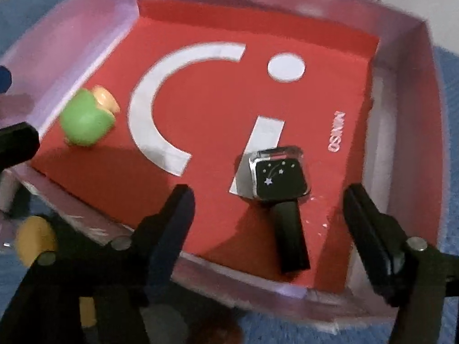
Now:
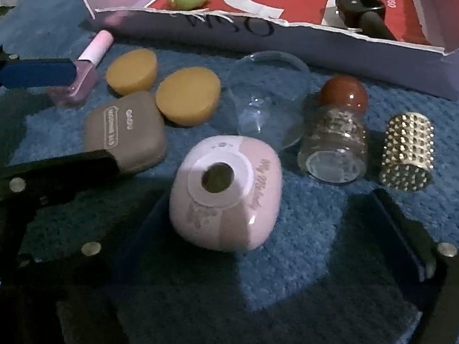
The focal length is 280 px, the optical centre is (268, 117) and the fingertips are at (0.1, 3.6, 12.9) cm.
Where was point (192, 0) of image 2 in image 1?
[86, 142]
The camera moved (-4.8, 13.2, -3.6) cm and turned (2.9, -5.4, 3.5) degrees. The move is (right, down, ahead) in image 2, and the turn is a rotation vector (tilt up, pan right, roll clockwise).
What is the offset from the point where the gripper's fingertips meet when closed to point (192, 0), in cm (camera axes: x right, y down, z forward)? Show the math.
Match in image 1: (86, 142)
Lens distortion: too large to triangulate
Depth by eye ~ 21.6 cm
Right of the camera ~ -6.4 cm
Down from the camera ~ -9.9 cm
From the fingertips = (right, down, depth) - fingertips = (-6.4, -9.9, 21.6) - (0.1, 3.6, 12.9) = (-6.5, -13.5, 8.7) cm
Would closing now pinch that exact spot? no
